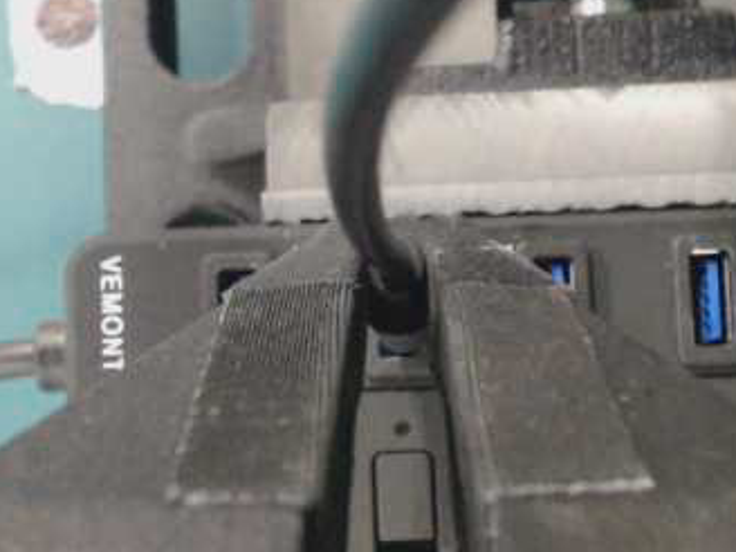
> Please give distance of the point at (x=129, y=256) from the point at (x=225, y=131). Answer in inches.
Roughly 2.0 inches
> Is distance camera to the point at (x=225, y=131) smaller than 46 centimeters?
Yes
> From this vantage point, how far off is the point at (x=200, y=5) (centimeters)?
Roughly 25.9 centimeters
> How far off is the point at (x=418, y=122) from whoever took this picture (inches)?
Roughly 7.8 inches
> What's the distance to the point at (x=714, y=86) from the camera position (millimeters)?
Roughly 198 millimeters
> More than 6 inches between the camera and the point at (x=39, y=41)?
Yes
